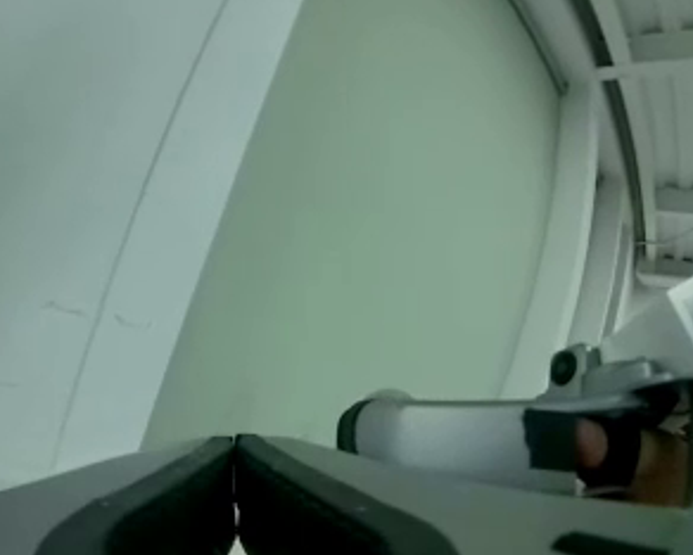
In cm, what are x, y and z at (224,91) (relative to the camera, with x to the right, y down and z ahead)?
(-12.8, -21.4, 36.1)

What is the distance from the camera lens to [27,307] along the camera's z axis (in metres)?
0.247

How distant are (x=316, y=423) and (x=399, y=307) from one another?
1.102 feet

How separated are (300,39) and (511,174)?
962mm

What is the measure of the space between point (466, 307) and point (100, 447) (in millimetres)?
1049

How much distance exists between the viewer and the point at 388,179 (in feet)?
2.620

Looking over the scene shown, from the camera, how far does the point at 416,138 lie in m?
0.859

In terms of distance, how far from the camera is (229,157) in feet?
1.237

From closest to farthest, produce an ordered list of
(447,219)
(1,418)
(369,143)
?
(1,418), (369,143), (447,219)

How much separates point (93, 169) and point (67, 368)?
0.208 m

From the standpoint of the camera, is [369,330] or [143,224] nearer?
[143,224]

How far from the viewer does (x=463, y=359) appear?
1192 millimetres

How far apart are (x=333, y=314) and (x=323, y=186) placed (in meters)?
0.254

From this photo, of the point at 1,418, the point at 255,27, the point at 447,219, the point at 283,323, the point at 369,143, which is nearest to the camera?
the point at 1,418

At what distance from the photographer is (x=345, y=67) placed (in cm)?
68.0

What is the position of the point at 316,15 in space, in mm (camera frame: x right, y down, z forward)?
(-30, -513, 617)

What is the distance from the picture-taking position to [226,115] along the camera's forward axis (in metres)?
0.367

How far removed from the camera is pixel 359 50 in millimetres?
702

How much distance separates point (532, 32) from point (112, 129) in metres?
1.824

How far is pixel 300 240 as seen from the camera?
646mm

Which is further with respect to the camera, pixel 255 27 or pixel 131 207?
pixel 255 27

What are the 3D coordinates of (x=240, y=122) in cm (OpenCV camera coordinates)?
(-11.4, -18.2, 38.1)

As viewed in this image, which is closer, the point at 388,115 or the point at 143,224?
the point at 143,224
